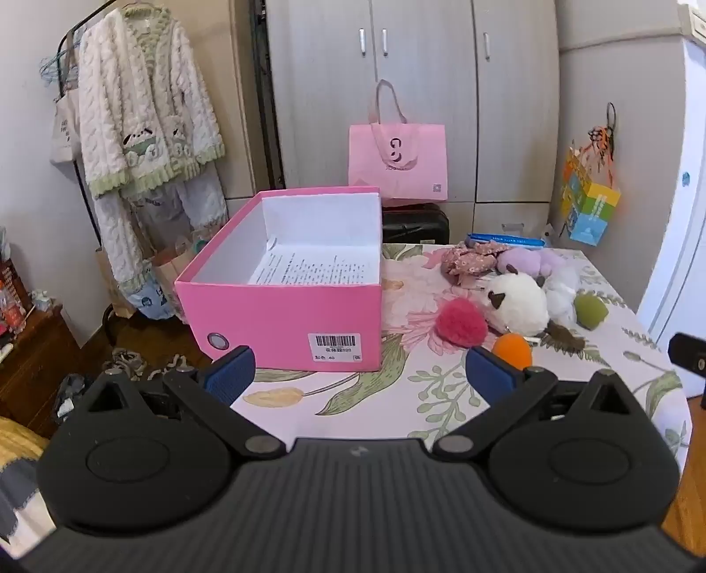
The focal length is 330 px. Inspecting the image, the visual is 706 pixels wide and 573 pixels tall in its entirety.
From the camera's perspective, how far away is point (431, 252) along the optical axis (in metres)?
0.544

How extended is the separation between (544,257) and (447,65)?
2.772 feet

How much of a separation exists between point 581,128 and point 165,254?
1.629m

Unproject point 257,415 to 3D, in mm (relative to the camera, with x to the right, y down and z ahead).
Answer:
(-95, 137, 284)

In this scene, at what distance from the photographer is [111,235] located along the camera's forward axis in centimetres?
79.7

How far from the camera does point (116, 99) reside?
65.0 cm

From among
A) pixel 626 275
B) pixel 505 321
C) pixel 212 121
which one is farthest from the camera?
pixel 212 121

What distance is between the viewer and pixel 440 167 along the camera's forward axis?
97.2 cm

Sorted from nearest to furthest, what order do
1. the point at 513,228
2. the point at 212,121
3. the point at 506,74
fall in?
the point at 506,74, the point at 212,121, the point at 513,228

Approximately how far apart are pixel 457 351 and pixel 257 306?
0.218 meters

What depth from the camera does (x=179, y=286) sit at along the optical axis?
28.8 cm

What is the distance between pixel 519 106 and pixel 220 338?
1177 mm

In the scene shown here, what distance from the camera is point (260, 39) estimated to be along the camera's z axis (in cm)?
103.2

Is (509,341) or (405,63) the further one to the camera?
(405,63)

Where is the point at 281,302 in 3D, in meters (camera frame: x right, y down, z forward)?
(-0.066, 0.026, 0.285)

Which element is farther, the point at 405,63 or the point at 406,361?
the point at 405,63

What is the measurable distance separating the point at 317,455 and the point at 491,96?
3.962ft

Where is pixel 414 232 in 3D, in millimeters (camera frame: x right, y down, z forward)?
(176, -122, 990)

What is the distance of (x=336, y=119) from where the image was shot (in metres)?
1.027

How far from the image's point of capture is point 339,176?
1.131 metres

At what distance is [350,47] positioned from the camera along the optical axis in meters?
0.898

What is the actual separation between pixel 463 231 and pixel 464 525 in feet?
4.187
